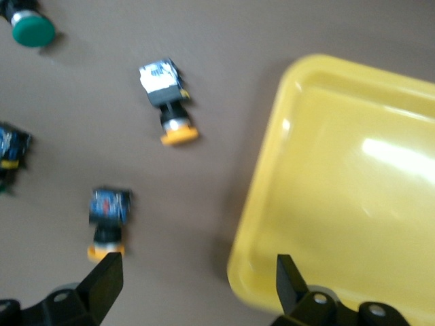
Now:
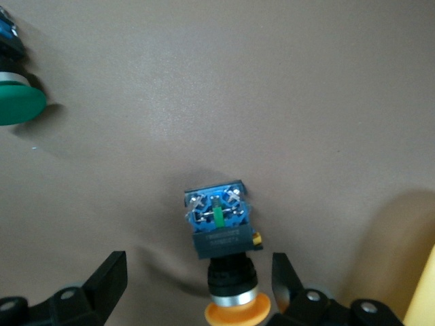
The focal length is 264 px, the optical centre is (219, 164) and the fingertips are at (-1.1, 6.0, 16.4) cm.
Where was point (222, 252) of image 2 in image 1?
[165, 101]
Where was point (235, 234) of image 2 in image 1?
[168, 89]
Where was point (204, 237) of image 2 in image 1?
[154, 94]
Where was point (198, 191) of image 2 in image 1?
[145, 66]
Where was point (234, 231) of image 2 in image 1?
[168, 87]
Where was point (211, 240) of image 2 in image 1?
[158, 95]
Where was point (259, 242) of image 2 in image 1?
[186, 95]
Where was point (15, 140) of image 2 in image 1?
[39, 58]
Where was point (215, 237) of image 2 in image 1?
[160, 93]
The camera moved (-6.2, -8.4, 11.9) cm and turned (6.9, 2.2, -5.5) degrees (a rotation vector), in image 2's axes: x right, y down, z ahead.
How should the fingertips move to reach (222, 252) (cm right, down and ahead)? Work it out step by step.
Match in image 1: (165, 101)
Lens distortion: small
With the camera's turn undone = (165, 101) rotated by (-6.9, -2.2, 5.5) degrees = (160, 128)
Parallax in y = 128 − 252 = -124 px
Pixels from centre = 128 − 164 = -36 px
Depth = (focal length × move down − pixels from centre × move ahead) / parallax = (264 × (-8.4) − (-36) × 11.9) / (-124) = (-2217.6 − (-428.4)) / (-124) = -1789.2 / (-124) = 14.4 cm
Right of the camera = (x − centre x) × depth / focal length = (222 − 219) × 14.4 / 264 = 0.2 cm
Down from the camera = (y − centre y) × depth / focal length = (252 − 164) × 14.4 / 264 = 4.8 cm
Offset = (right, down, depth) − fingertips = (0.2, 4.8, 14.4) − (-1.1, 6.0, 16.4) = (1.3, -1.2, -2.0) cm
Is that point where the fingertips would close? maybe
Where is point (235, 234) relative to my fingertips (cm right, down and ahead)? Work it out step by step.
Match in image 1: (168, 89)
Lens distortion: small
With the camera's turn undone = (168, 89) rotated by (-6.9, -2.2, 5.5) degrees = (165, 117)
Parallax in y = 117 − 234 = -117 px
Pixels from centre = 117 − 164 = -47 px
Depth = (focal length × move down − pixels from centre × move ahead) / parallax = (264 × (-8.4) − (-47) × 11.9) / (-117) = (-2217.6 − (-559.3)) / (-117) = -1658.3 / (-117) = 14.2 cm
Right of the camera = (x − centre x) × depth / focal length = (235 − 219) × 14.2 / 264 = 0.9 cm
Down from the camera = (y − centre y) × depth / focal length = (234 − 164) × 14.2 / 264 = 3.8 cm
Offset = (right, down, depth) − fingertips = (0.9, 3.8, 14.2) − (-1.1, 6.0, 16.4) = (2.0, -2.2, -2.2) cm
Is that point where the fingertips would close? no
